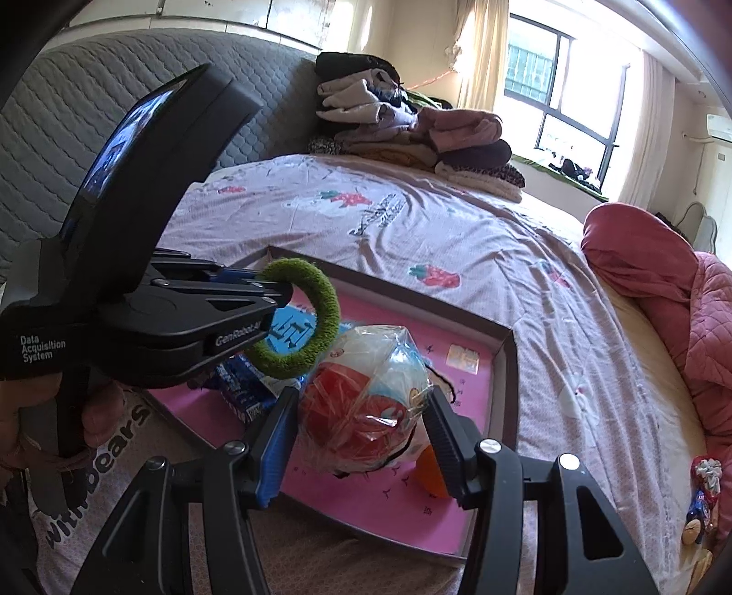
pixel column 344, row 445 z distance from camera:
9.8 cm
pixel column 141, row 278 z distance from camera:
6.2 cm
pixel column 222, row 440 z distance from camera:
16.3 cm
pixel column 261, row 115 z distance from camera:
82.9 cm
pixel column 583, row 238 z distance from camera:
60.2 cm
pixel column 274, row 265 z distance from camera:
18.5 cm
